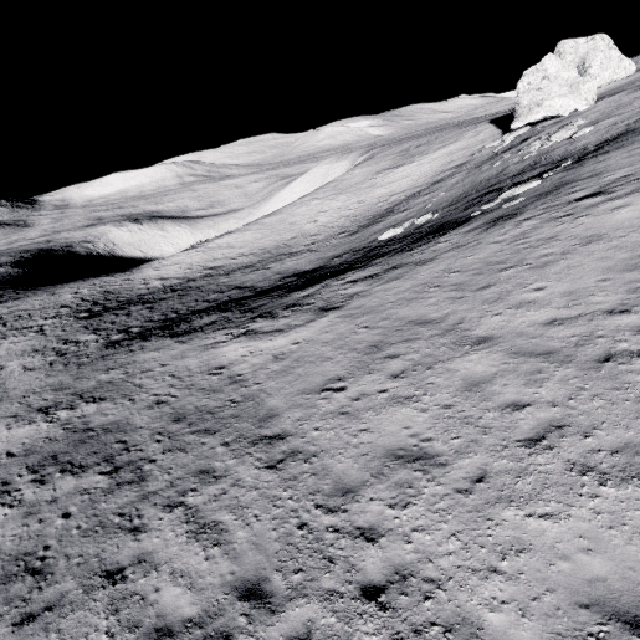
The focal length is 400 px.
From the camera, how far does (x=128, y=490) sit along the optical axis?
11.3m

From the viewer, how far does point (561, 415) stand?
27.4 ft

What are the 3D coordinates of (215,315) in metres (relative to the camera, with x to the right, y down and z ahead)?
(-6.95, -0.36, 26.02)

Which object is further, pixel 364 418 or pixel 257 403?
pixel 257 403

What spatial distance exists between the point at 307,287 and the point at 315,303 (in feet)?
13.7

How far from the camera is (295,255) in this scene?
39.8m

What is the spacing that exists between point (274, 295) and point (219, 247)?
30572 mm

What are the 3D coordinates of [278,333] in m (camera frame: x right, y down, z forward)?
(-1.90, 0.60, 18.11)

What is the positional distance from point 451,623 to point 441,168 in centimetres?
4623

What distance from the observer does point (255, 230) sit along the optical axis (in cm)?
5617

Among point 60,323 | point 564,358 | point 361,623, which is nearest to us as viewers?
point 361,623

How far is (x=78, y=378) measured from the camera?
21611mm

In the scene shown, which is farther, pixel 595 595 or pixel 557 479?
pixel 557 479

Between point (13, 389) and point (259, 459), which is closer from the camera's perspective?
point (259, 459)

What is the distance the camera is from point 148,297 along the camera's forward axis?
39.5m

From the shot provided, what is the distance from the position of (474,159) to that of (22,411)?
141 feet

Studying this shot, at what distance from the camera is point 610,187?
658 inches

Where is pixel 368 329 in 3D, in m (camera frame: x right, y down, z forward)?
(1.75, 0.34, 14.76)

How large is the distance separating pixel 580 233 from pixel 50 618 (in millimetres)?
18426

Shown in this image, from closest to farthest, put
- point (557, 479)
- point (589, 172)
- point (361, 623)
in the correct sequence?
point (361, 623) → point (557, 479) → point (589, 172)

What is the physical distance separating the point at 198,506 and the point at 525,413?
7852 mm

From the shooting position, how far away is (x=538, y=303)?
38.9 feet

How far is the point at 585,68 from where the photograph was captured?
44492 mm
